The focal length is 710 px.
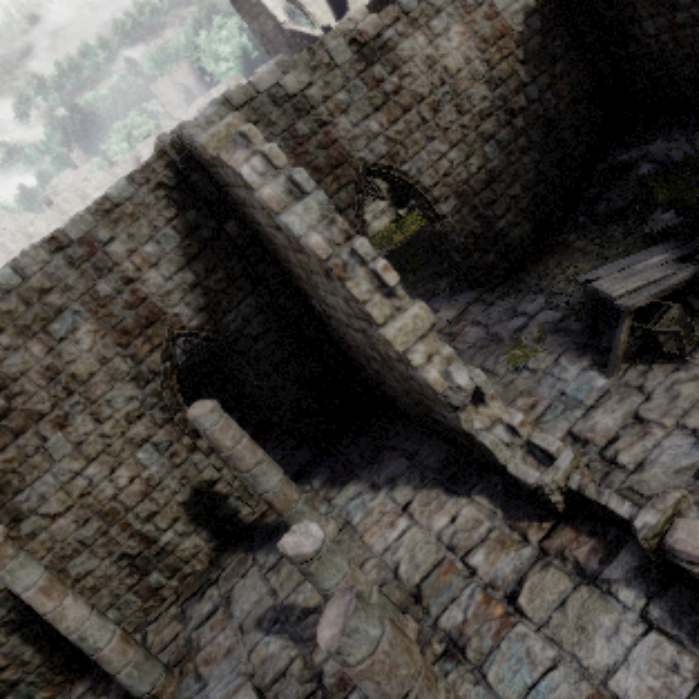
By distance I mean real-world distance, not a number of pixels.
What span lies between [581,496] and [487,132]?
9690 mm

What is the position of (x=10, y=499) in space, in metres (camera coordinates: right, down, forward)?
(-6.15, 2.65, 14.16)

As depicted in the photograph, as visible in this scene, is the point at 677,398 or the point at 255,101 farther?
the point at 255,101

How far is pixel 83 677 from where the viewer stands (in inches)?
594

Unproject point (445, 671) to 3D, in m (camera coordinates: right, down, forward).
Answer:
(1.25, 3.93, 9.19)

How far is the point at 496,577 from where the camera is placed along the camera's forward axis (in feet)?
32.2

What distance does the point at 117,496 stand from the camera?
48.6 feet

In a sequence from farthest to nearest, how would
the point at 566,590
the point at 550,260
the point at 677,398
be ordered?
the point at 550,260, the point at 677,398, the point at 566,590

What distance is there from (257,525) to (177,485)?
71.8 inches

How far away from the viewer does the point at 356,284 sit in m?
10.3

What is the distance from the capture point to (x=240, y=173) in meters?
10.5

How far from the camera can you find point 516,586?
9454 millimetres

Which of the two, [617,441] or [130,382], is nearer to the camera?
[617,441]

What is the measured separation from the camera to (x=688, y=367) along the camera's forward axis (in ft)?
34.2

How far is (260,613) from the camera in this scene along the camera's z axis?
12812mm

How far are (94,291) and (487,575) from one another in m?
8.85

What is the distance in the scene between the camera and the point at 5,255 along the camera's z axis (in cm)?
5840

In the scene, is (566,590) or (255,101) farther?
(255,101)

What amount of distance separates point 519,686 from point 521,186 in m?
11.6

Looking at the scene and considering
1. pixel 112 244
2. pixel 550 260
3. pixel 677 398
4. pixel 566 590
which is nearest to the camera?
pixel 566 590

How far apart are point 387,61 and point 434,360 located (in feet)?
25.5

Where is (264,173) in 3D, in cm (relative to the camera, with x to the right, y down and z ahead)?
(-120, -264, 1046)

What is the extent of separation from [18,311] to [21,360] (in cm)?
91
